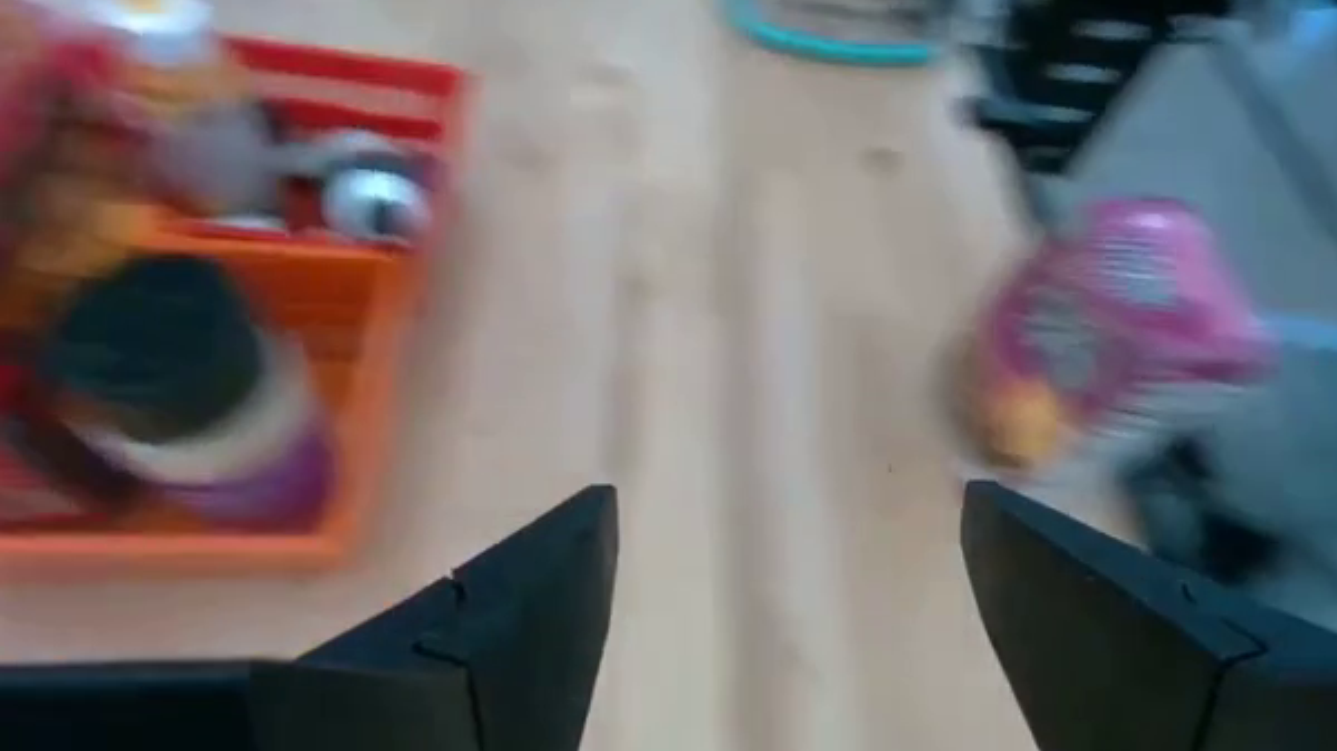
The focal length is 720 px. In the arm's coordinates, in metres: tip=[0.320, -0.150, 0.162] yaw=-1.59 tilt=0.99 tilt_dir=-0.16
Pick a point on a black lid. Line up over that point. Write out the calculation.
Black lid: at (150, 353)
Where the gripper would land: (652, 723)
Offset right in the picture ≈ -0.132 m
Offset up in the picture ≈ 0.052 m
Picture right, in the arm's axes = (cos(yaw), sin(yaw)) = (cos(-1.59), sin(-1.59)) = (-0.019, -1.000)
Picture up, in the arm's axes = (-sin(yaw), cos(yaw)) = (1.000, -0.019)
Move = offset right × picture right + offset up × picture up = -0.132 × (-0.019, -1.000) + 0.052 × (1.000, -0.019) = (0.055, 0.131) m
Target = tip + move = (0.320, -0.150) + (0.055, 0.131) = (0.375, -0.019) m
Distance to move = √(0.055² + 0.131²) = 0.142 m
Lined up to begin with (within 0.02 m)? 0.142 ≥ 0.02, so no
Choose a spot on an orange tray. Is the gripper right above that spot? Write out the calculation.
Orange tray: at (335, 288)
Where the gripper would land: (652, 723)
Offset right in the picture ≈ -0.129 m
Offset up in the picture ≈ 0.132 m
Picture right, in the arm's axes = (cos(yaw), sin(yaw)) = (cos(-1.59), sin(-1.59)) = (-0.019, -1.000)
Picture up, in the arm's axes = (-sin(yaw), cos(yaw)) = (1.000, -0.019)
Move = offset right × picture right + offset up × picture up = -0.129 × (-0.019, -1.000) + 0.132 × (1.000, -0.019) = (0.134, 0.126) m
Target = tip + move = (0.320, -0.150) + (0.134, 0.126) = (0.454, -0.024) m
Distance to move = √(0.134² + 0.126²) = 0.184 m
Lined up (within 0.02 m)? 0.184 ≥ 0.02, so no
